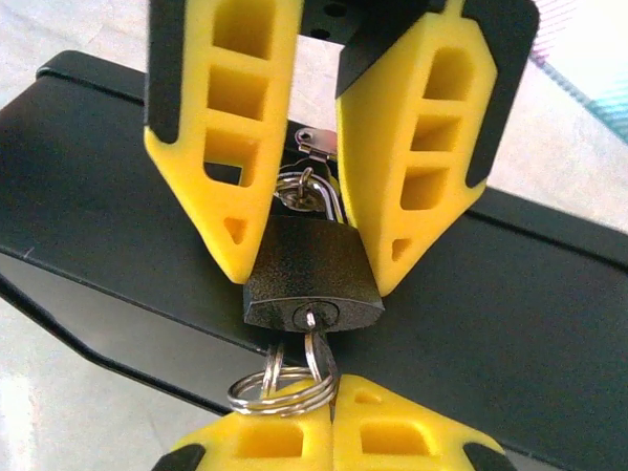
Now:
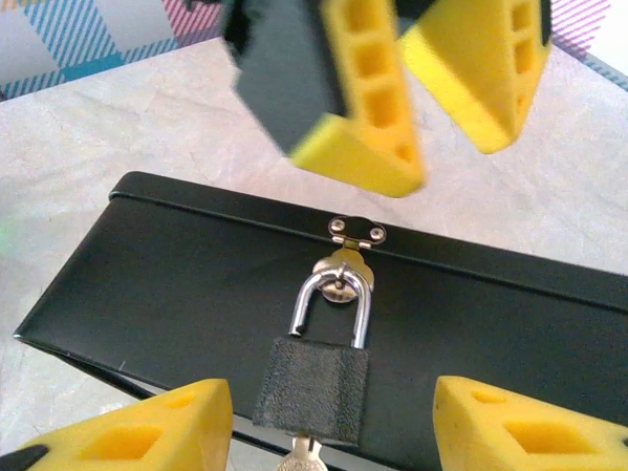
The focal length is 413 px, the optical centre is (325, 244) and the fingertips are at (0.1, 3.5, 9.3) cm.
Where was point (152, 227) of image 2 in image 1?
[87, 111]
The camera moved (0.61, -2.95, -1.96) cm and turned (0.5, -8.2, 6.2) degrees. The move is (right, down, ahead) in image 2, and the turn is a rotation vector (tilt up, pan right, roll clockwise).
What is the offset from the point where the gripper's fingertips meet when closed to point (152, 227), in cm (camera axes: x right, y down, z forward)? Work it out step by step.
Match in image 1: (87, 111)
Lens distortion: small
Corrected for the turn = (87, 111) rotated by (-0.5, 8.2, -6.2) degrees = (149, 146)
Disparity in y = 146 - 227 = -81 px
Pixels from centre = 146 - 244 = -98 px
Depth = (focal length * move down - pixels from centre * move ahead) / disparity = (413 * (-2.95) - (-98) * (-1.96)) / (-81) = (-1218.35 - 192.08) / (-81) = -1410.43 / (-81) = 17.4 cm
Right of the camera = (x - centre x) * depth / focal length = (152 - 325) * 17.4 / 413 = -7.3 cm
Down from the camera = (y - centre y) * depth / focal length = (227 - 244) * 17.4 / 413 = -0.7 cm
From the fingertips = (right, down, depth) - fingertips = (-7.3, -0.7, 17.4) - (0.1, 3.5, 9.3) = (-7.4, -4.2, 8.1) cm
Between the fingers? no
